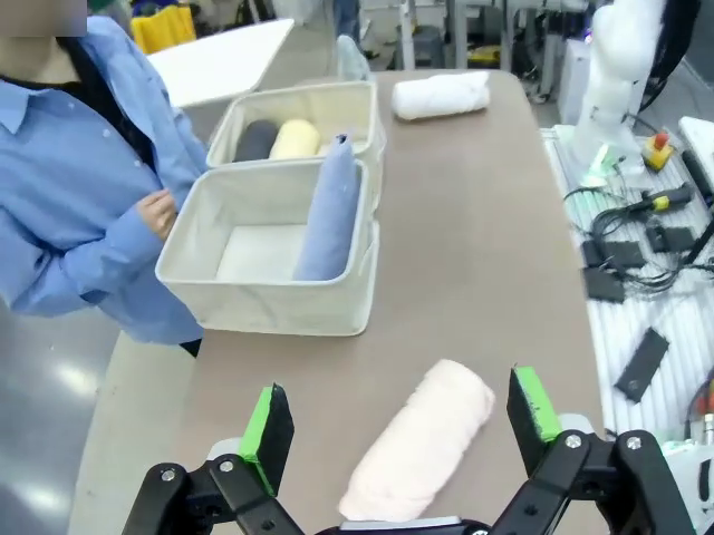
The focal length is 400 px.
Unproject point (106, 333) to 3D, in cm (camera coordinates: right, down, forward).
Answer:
(-124.1, 30.6, 173.8)

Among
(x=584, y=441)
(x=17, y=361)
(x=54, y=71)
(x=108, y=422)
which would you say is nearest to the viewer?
(x=584, y=441)

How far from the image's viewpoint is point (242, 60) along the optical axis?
121.0cm

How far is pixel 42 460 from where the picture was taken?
4.500 ft

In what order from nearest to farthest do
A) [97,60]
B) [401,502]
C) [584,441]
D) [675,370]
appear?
[584,441], [401,502], [97,60], [675,370]

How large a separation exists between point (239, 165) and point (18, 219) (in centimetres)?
37.6

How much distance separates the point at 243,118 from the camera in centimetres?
75.4

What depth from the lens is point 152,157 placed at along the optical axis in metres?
0.652

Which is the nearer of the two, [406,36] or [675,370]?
[675,370]

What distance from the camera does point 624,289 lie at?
2.241 feet

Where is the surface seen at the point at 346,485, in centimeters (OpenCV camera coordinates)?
(-1.1, 26.6, 45.6)

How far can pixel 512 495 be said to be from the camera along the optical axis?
417 mm

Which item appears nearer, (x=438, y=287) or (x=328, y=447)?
(x=328, y=447)

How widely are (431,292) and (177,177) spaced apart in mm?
488

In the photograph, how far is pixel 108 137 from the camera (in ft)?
1.795

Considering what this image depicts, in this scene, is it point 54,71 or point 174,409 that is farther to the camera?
point 174,409

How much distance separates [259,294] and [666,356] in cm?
74.0

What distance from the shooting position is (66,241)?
539mm

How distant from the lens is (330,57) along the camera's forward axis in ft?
9.668

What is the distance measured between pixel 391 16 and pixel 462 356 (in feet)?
12.692

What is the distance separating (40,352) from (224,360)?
1978 millimetres

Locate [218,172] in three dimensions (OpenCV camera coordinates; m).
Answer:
(-0.224, -0.164, 0.621)

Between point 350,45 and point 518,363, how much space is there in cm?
66.3
